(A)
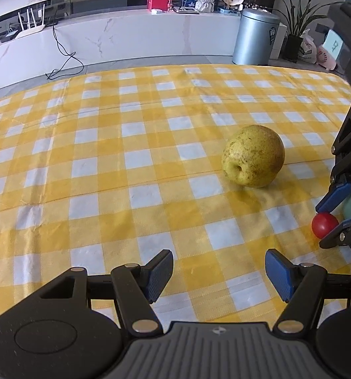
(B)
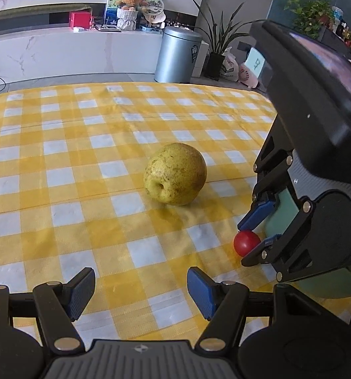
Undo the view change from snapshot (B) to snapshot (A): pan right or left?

right

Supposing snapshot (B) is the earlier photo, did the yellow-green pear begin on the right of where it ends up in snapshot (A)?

no

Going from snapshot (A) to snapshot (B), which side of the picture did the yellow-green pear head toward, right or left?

left

